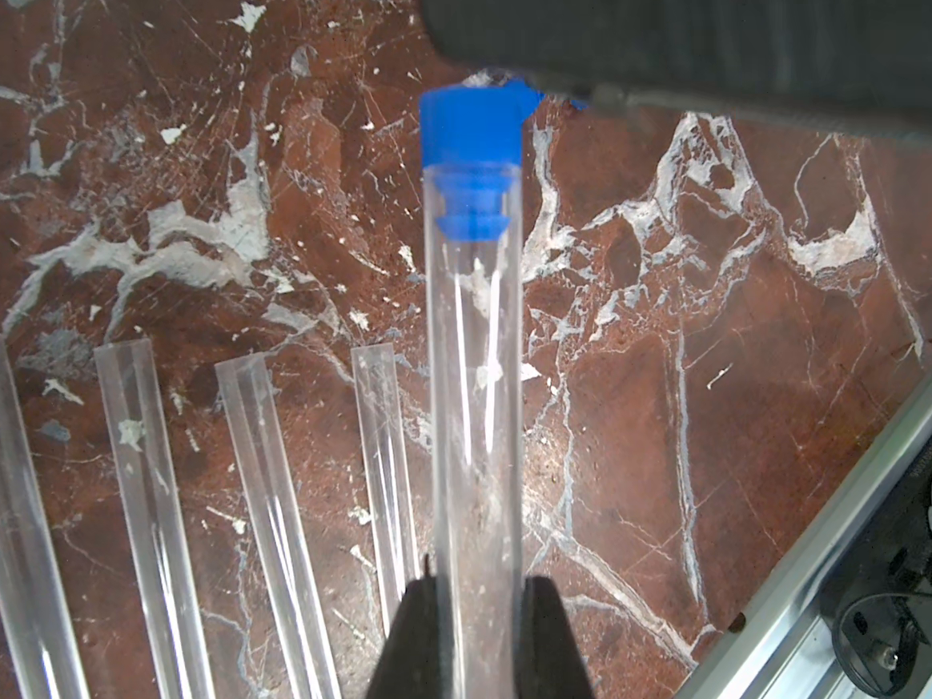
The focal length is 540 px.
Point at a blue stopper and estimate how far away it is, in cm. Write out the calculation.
Pixel: (472, 119)
Edge pixels: (422, 160), (521, 160)
Apparent size = 521 - 422 = 99 px
Physical size ≈ 1.4 cm
Depth = focal length · physical size / apparent size = 540 · 1.4 / 99 = 7.6 cm
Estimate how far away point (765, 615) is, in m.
0.25
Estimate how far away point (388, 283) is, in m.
0.21
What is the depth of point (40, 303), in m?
0.17
